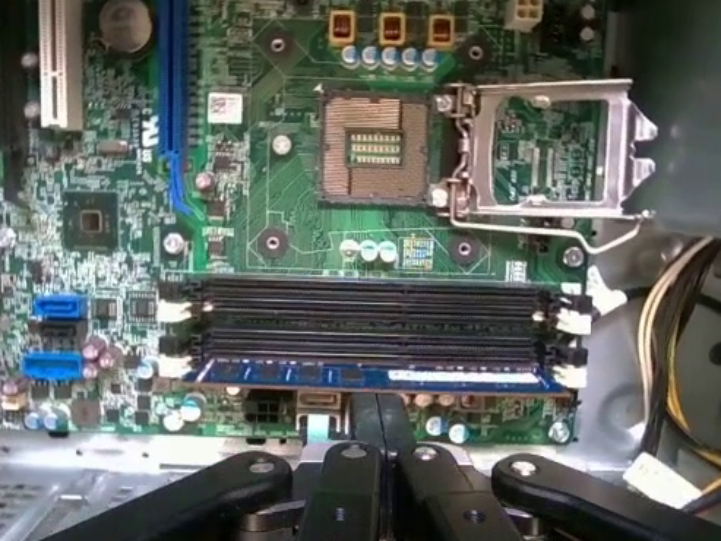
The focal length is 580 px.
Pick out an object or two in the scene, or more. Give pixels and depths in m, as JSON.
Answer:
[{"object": "CPU socket", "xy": [370, 146], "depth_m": 0.222}, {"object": "ram", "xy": [370, 377], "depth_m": 0.213}, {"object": "green motherboard", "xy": [274, 215], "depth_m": 0.224}]

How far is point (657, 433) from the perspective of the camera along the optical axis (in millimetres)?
240

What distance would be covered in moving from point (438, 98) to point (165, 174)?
10.9cm

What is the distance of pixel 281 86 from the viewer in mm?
218

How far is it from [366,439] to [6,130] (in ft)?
0.580

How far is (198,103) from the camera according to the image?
0.713 ft

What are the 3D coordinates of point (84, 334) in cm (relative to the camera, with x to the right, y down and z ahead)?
(-11.0, 2.5, 22.5)

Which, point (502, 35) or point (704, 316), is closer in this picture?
point (502, 35)

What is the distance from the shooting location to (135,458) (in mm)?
245

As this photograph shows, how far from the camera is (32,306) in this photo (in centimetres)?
22.5

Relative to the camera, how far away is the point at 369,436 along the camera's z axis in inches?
5.44

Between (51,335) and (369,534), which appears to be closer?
(369,534)

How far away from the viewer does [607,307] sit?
9.18 inches

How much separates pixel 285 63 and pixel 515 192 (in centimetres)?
10.1

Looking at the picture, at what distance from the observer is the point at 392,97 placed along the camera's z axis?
0.719ft

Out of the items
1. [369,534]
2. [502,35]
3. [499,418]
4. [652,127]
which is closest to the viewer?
[369,534]

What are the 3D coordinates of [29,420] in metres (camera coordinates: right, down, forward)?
(-0.136, 0.062, 0.230)

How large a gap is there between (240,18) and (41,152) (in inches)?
3.65
